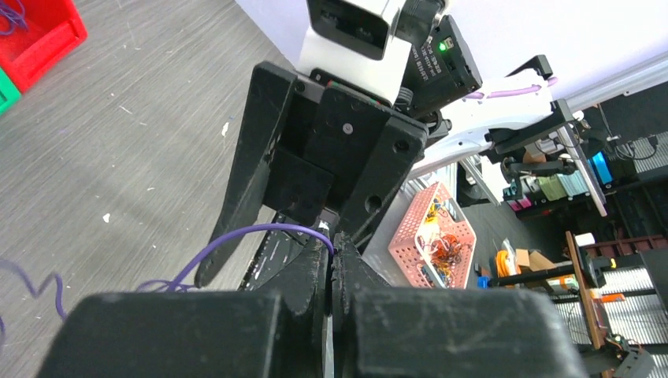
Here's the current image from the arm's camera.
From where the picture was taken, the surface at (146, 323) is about 3.2 centimeters away.
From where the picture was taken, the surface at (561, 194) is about 427.9 centimeters away.
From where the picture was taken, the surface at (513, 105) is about 37.9 centimeters away.
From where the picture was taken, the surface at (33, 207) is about 35.2 centimeters away.
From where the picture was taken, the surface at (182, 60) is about 55.2 centimeters away.
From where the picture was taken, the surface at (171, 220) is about 45.2 centimeters away.
